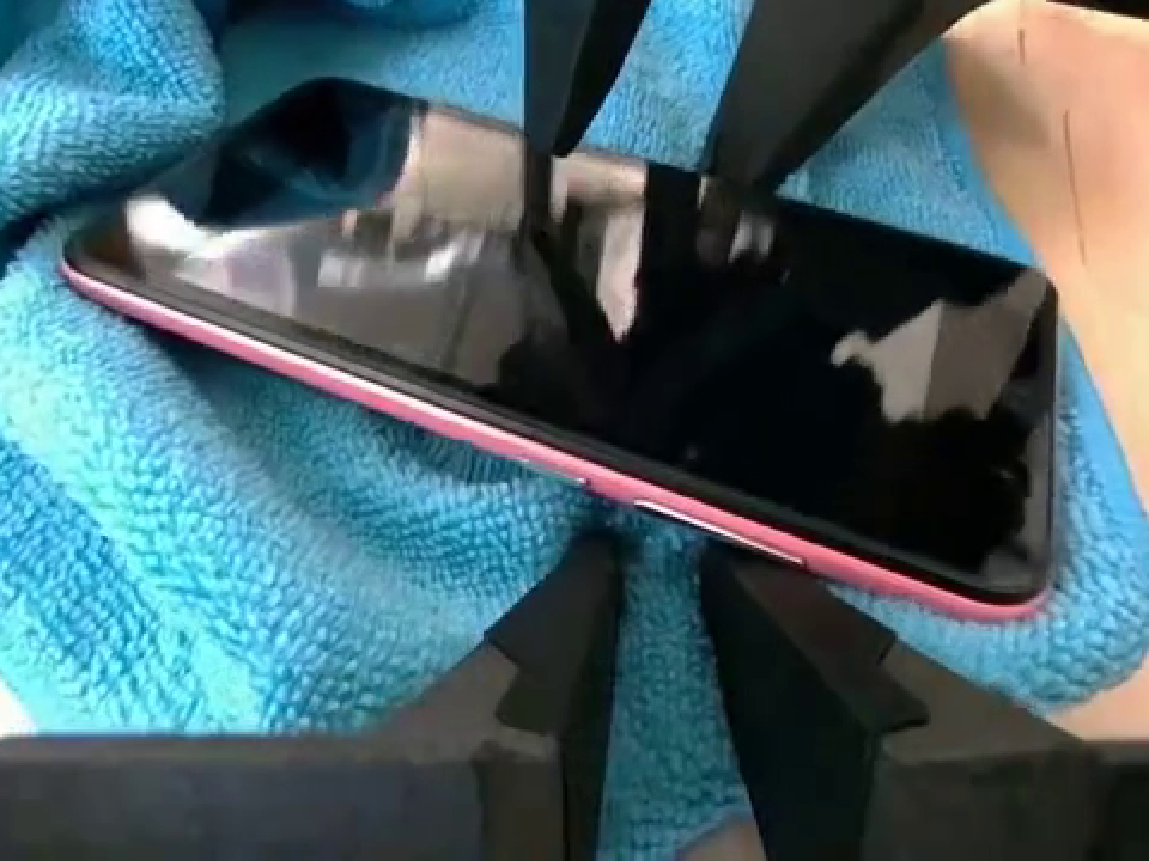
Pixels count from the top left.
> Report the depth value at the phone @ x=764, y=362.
Approximately 10.7 cm.
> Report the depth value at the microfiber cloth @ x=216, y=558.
Approximately 8.9 cm.
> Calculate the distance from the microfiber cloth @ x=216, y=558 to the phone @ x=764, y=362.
Approximately 7.4 cm.
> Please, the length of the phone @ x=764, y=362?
Approximately 13.5 cm.
